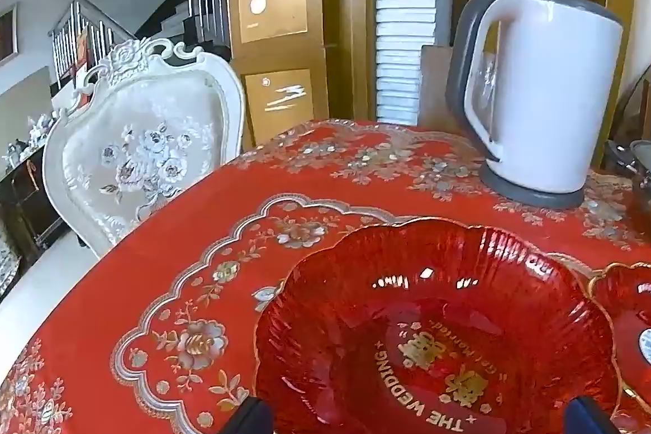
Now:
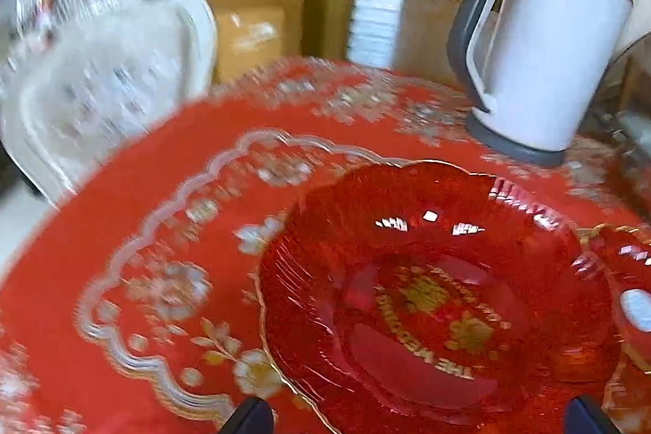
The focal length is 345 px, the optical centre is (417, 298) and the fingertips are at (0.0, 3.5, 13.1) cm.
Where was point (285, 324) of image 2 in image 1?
[275, 381]
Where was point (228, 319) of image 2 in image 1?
[240, 371]
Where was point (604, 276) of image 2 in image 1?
[604, 317]
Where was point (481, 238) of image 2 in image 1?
[477, 291]
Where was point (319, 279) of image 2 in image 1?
[315, 338]
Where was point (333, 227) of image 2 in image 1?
[330, 288]
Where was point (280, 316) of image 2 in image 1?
[269, 374]
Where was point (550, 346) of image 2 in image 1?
[545, 395]
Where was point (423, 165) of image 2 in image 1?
[420, 222]
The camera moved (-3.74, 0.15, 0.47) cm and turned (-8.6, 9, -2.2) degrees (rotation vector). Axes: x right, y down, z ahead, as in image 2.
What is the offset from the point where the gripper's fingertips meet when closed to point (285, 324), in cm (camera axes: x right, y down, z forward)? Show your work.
In image 1: (275, 381)
Lens distortion: noticeable, but triangulation still works here
Corrected for the turn = (275, 381) rotated by (8.6, -9, 2.2) degrees = (209, 325)
Disparity in x = 209 - 285 = -76 px
Pixels from centre = 209 - 417 = -208 px
Depth = (focal length · move right - pixels from centre · move ahead) / disparity = (345 · (-3.74) - (-208) · 0.47) / (-76) = (-1290.3 - (-97.76)) / (-76) = -1192.54 / (-76) = 15.7 cm
Right of the camera ≈ -6.3 cm
Down from the camera ≈ 1.2 cm
From the fingertips = (right, down, depth) - fingertips = (-6.3, 1.2, 15.7) - (0.0, 3.5, 13.1) = (-6.3, -2.3, 2.6) cm
Between the fingers? no
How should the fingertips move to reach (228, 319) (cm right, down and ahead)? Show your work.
In image 1: (240, 371)
Lens distortion: noticeable, but triangulation still works here
Corrected for the turn = (240, 371) rotated by (8.6, -9, 2.2) degrees = (167, 314)
Disparity in x = 167 - 228 = -61 px
Pixels from centre = 167 - 417 = -250 px
Depth = (focal length · move right - pixels from centre · move ahead) / disparity = (345 · (-3.74) - (-250) · 0.47) / (-61) = (-1290.3 - (-117.5)) / (-61) = -1172.8 / (-61) = 19.2 cm
Right of the camera ≈ -11.8 cm
Down from the camera ≈ 1.3 cm
From the fingertips = (right, down, depth) - fingertips = (-11.8, 1.3, 19.2) - (0.0, 3.5, 13.1) = (-11.8, -2.2, 6.1) cm
Between the fingers? no
